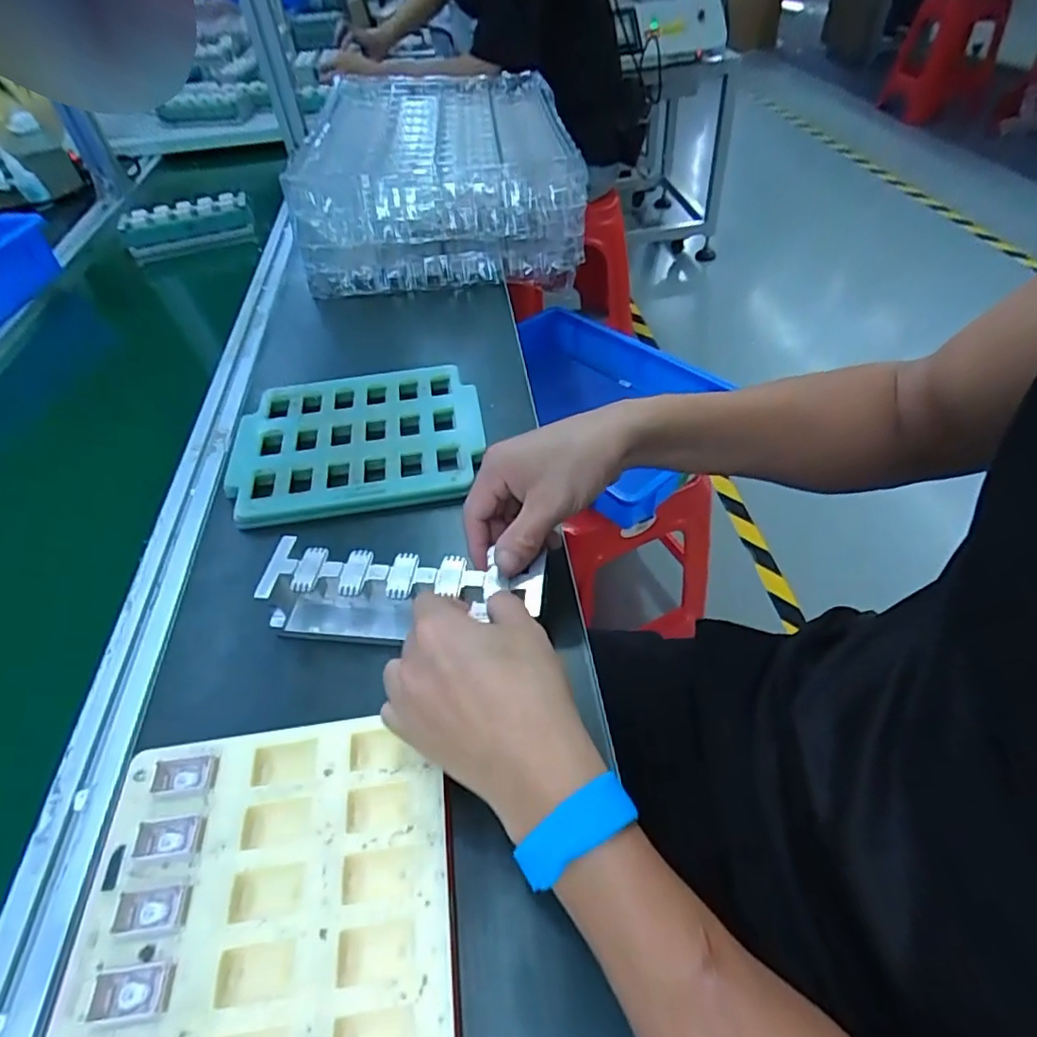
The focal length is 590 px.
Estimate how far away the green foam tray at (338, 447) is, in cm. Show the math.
Opposite edges: (225, 475), (486, 439)
True size ≈ 24.4 cm
Size in the image = sqrt((486 - 225)^2 + (475 - 439)^2) = 263 px
Distance = focal length * true size / size in the image = 590 * 24.4 / 263 = 54.7 cm
